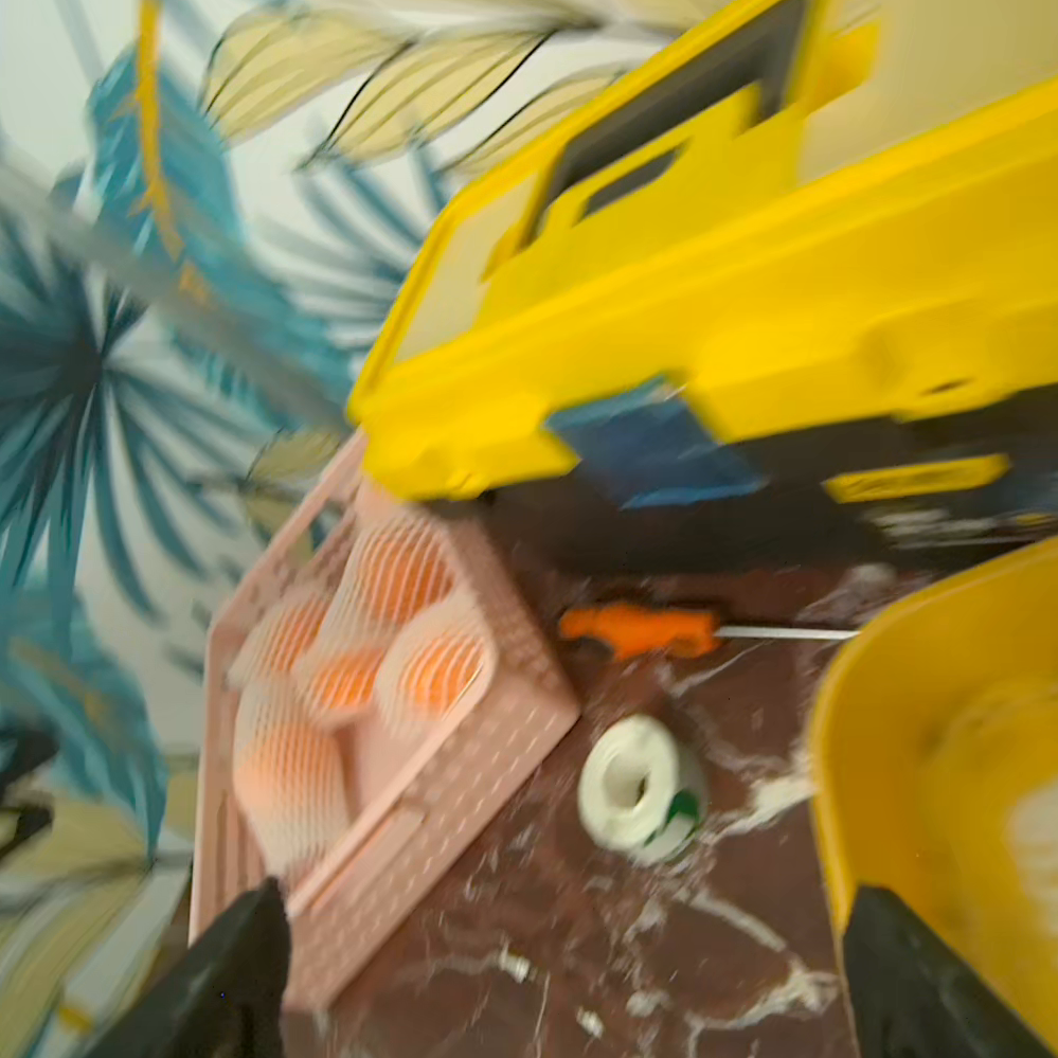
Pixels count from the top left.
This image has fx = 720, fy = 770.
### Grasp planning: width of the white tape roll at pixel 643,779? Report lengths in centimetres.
5.7

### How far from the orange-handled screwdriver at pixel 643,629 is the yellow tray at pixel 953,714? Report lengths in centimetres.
14.9

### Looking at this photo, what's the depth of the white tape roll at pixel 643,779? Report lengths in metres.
0.329

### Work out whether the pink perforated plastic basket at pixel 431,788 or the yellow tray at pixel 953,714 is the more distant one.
pink perforated plastic basket

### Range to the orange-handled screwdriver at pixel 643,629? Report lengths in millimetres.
370

